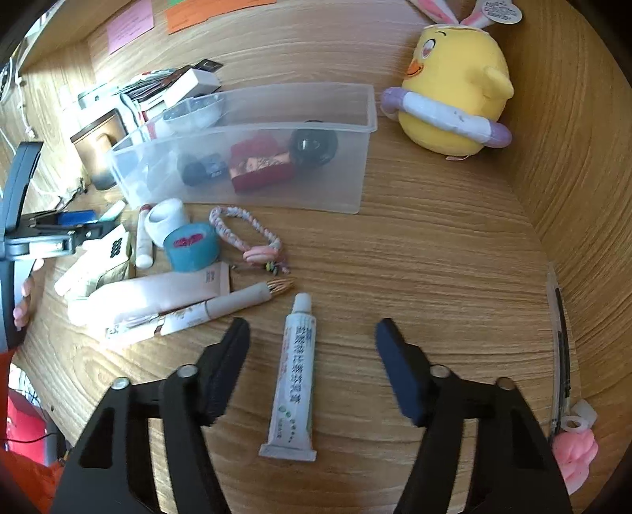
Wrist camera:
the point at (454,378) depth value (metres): 0.066
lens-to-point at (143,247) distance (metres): 0.164
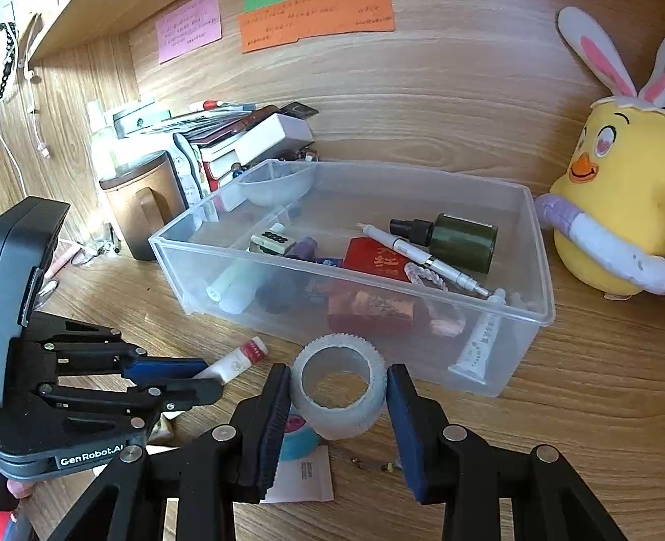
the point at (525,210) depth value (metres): 0.199
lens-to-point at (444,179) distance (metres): 0.247
